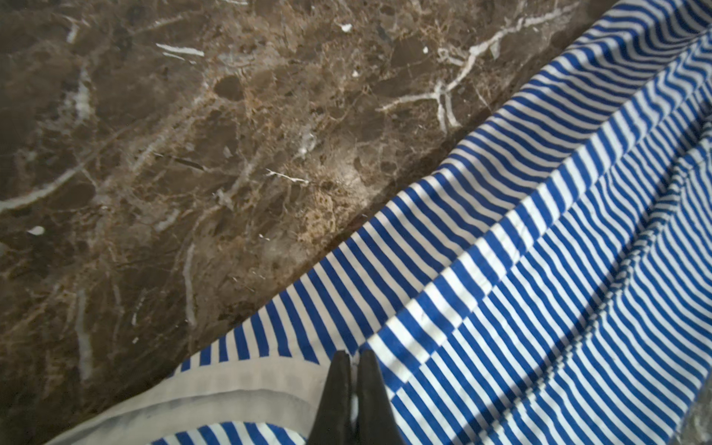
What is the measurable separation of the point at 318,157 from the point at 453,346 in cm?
13.2

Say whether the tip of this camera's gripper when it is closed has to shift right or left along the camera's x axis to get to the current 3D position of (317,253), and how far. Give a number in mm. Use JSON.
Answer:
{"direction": "left", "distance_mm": 21}

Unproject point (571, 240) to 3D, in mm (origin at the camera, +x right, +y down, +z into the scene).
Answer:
(143, 11, 163)

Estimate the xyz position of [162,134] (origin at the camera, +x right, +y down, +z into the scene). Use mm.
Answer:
(-109, -47, 143)

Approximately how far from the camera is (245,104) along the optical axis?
152 mm

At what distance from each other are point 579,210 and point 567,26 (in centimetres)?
14.3

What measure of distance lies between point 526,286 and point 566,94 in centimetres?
13.0

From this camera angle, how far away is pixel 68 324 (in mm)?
126

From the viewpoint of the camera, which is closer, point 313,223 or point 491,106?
point 313,223

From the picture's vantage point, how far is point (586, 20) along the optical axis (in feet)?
0.66

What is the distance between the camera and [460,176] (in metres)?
0.16

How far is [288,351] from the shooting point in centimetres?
12.7

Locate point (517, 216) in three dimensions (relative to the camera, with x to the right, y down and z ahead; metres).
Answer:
(0.093, -0.003, 0.141)

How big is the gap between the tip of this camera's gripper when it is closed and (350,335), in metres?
0.04

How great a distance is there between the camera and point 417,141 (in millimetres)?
167

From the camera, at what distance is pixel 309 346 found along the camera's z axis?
129mm

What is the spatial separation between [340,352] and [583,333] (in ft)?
0.56

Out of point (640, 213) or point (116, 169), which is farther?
point (640, 213)

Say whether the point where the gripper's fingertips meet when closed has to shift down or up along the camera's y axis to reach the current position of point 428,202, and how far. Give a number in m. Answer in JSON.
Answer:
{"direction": "up", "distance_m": 0.062}

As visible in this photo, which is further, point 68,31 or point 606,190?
point 606,190

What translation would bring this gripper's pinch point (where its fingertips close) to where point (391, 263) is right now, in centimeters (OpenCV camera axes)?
(2.2, -2.8, 4.9)

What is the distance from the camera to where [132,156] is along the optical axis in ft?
0.46

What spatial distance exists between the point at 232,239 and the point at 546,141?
206 millimetres

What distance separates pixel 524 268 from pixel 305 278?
0.14 m

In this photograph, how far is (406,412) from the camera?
0.14 m
